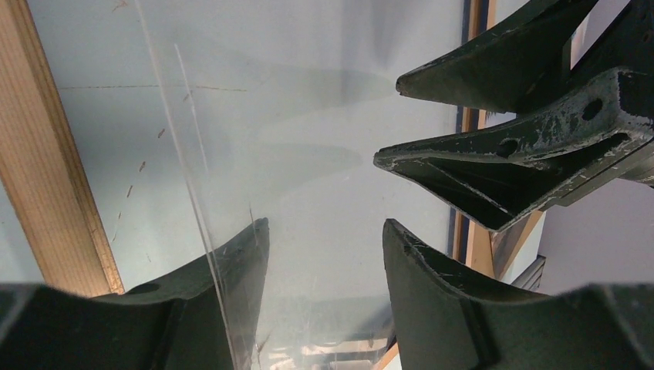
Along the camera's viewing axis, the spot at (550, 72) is 18 centimetres out.
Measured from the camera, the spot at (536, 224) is 63 centimetres away.
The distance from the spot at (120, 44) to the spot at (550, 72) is 20 centimetres.
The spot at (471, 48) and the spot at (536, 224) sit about 57 centimetres from each other.
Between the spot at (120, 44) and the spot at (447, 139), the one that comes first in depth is the spot at (120, 44).
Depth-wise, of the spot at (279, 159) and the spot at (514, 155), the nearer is the spot at (514, 155).
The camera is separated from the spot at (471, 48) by 18 centimetres.
